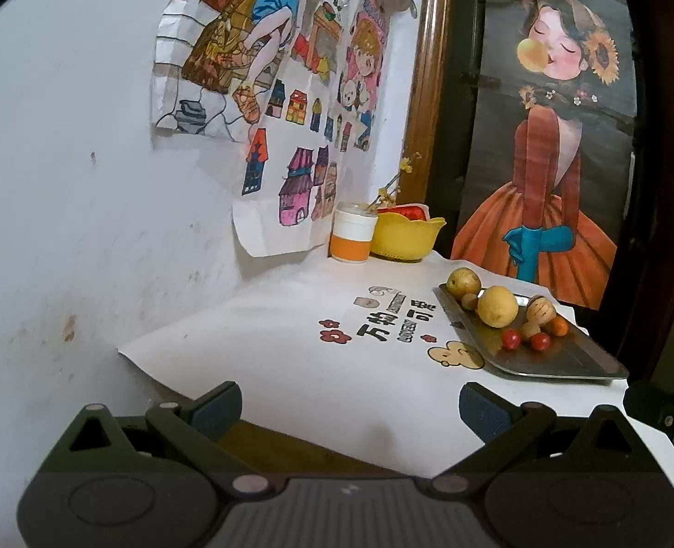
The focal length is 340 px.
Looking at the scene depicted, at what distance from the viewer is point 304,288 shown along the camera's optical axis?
460 mm

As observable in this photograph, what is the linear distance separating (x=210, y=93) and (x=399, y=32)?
0.77 m

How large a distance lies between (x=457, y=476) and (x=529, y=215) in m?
1.12

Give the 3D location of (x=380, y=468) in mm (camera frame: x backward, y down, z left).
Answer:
(-171, 110, -24)

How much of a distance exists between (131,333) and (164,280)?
2.26 inches

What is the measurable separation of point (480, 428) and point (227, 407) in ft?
0.32

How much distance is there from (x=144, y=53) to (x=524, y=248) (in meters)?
1.11

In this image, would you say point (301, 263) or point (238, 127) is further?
point (301, 263)

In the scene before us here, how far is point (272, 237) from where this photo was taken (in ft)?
1.42

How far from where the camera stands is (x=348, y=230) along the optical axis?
2.085 ft

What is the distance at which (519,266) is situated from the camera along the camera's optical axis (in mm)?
1016

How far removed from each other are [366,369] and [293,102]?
0.34 meters

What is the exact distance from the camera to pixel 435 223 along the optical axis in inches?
26.93

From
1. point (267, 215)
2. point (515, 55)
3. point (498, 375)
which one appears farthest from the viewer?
point (515, 55)

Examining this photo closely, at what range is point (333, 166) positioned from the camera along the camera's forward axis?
1.967 ft

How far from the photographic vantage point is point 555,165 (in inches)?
35.76

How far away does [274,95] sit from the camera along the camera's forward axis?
1.201 feet

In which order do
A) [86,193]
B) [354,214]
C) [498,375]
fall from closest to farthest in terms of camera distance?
[86,193] < [498,375] < [354,214]

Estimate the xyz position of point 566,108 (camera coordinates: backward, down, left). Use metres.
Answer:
(-0.850, -0.572, -0.750)

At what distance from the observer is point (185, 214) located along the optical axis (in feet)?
0.96

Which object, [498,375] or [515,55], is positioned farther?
[515,55]

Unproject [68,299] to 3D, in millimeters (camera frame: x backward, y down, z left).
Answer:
(-186, 13, 190)

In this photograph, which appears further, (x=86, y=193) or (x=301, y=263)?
(x=301, y=263)
